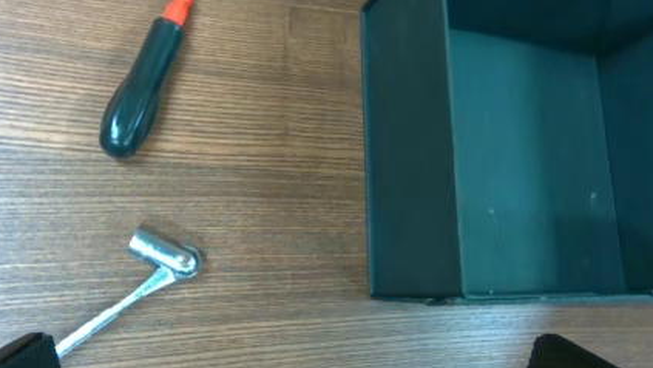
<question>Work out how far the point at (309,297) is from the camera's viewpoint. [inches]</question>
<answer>About 10.6 inches.</answer>
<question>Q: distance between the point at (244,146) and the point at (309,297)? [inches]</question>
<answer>Around 3.5 inches, point to point.</answer>
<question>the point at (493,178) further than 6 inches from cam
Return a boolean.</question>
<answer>True</answer>
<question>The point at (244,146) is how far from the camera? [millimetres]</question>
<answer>It's 272 millimetres away.</answer>
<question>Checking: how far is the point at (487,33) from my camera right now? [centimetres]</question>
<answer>Depth: 34.7 centimetres.</answer>
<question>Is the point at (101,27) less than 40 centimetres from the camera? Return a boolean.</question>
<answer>True</answer>
